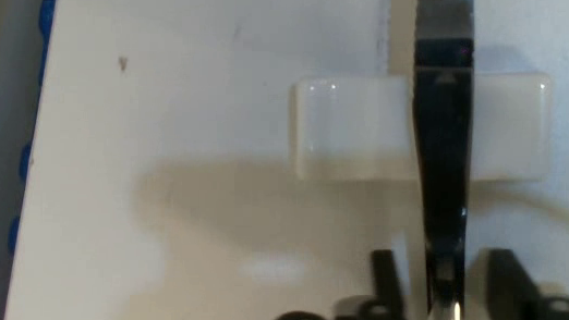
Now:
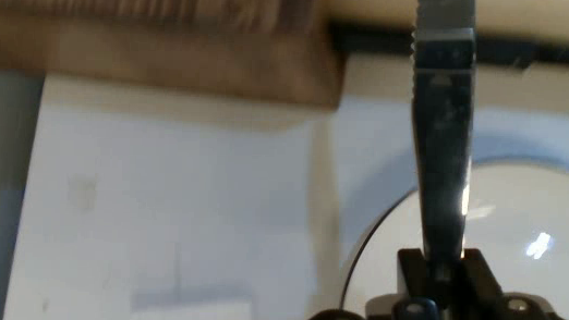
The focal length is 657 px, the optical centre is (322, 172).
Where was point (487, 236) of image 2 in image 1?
out of view
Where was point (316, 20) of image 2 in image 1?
out of view
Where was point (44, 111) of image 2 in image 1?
out of view
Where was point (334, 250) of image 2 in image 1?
out of view
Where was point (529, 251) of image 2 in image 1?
out of view
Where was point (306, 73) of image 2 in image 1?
out of view
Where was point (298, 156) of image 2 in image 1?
out of view
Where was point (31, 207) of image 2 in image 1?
out of view
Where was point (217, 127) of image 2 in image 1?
out of view
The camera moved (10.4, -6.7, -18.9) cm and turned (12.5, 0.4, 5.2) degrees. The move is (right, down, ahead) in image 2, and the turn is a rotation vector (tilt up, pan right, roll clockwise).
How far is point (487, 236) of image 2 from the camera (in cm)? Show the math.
In image 1: out of view, so can't triangulate
Depth by eye: about 37.0 cm
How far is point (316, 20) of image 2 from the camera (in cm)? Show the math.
In image 1: out of view, so can't triangulate
Depth by eye: about 27.5 cm
